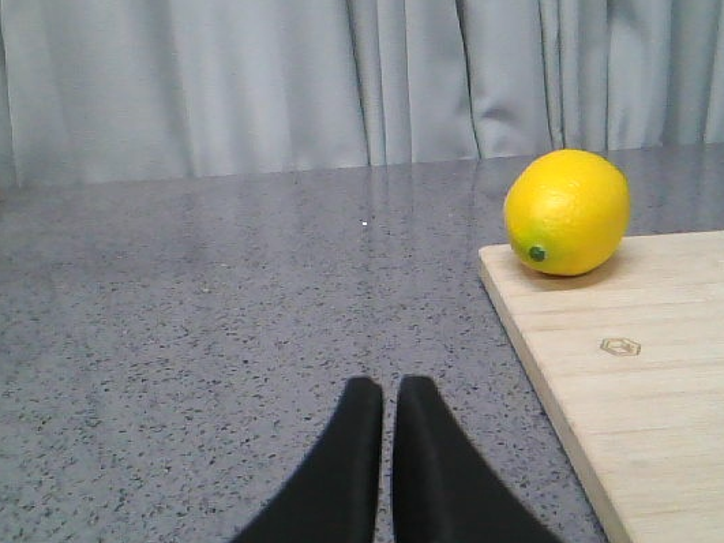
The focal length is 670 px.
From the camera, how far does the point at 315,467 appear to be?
0.086 m

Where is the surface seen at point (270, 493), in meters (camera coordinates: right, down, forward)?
(-0.034, 0.082, 0.259)

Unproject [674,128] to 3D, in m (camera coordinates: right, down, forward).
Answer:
(0.351, -0.160, 0.739)

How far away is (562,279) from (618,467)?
159 mm

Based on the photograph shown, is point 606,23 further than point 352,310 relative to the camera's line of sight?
Yes

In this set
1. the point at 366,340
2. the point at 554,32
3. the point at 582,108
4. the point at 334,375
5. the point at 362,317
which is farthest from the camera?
the point at 582,108

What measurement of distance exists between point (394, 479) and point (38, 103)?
691 millimetres

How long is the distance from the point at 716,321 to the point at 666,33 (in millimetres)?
482

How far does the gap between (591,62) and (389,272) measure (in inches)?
16.12

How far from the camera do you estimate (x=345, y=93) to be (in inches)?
27.60

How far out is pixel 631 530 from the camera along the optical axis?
0.201 m

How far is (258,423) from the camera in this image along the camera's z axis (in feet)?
0.985

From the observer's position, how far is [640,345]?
29.9 cm

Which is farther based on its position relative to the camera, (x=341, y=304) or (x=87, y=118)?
(x=87, y=118)

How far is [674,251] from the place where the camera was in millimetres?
401

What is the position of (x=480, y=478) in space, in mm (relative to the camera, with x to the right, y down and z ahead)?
(15, 25, 84)

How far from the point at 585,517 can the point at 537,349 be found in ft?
0.275

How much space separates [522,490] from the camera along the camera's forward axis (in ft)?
0.809

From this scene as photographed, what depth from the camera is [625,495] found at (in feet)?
0.702

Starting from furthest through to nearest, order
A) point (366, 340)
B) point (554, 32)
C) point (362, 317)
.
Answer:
1. point (554, 32)
2. point (362, 317)
3. point (366, 340)

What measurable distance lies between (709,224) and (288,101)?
0.420m

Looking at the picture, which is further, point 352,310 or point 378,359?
point 352,310

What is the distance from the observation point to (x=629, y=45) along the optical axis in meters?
0.701
